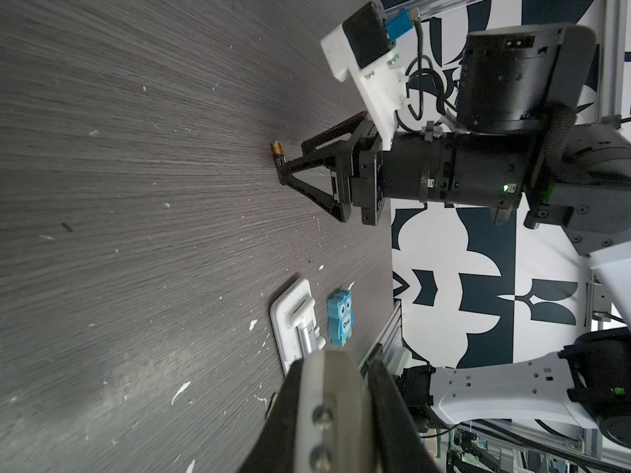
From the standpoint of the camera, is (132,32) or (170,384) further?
(170,384)

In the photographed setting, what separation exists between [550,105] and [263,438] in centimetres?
22.6

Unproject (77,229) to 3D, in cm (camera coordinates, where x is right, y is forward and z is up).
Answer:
(-12.7, 15.2, 0.4)

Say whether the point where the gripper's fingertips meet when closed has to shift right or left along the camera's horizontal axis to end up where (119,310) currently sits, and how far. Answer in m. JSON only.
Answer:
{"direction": "left", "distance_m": 0.124}

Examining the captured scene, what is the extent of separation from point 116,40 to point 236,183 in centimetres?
11.3

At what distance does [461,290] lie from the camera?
692 mm

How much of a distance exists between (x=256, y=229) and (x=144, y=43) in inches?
5.97

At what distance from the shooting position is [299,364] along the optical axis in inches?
3.57

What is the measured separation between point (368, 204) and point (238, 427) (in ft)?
0.737

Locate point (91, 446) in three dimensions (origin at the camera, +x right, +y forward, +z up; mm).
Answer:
(-125, 163, -109)

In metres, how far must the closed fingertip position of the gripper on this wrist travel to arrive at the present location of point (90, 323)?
0.146

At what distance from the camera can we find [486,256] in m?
0.648

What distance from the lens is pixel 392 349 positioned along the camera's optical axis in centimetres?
69.2

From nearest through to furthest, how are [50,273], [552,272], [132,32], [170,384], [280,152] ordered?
[50,273] < [132,32] < [170,384] < [280,152] < [552,272]

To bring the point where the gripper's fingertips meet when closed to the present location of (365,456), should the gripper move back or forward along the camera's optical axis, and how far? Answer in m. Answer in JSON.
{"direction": "back", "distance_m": 0.033}

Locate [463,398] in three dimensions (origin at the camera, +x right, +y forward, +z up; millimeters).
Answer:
(225, 394, -230)

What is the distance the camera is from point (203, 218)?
21.7cm

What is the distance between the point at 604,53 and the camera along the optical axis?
464 mm

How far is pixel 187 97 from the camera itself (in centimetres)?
20.2

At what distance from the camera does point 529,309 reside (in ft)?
2.027

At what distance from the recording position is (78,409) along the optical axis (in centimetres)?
15.7

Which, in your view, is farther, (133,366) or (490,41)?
(133,366)

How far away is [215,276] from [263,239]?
63 millimetres

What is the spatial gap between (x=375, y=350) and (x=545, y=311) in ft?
1.394

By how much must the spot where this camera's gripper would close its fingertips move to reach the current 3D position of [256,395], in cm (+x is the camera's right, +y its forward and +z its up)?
(-6.4, 17.9, -10.1)

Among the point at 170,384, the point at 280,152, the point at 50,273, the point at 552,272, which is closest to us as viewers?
the point at 50,273

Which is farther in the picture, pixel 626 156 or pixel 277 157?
pixel 277 157
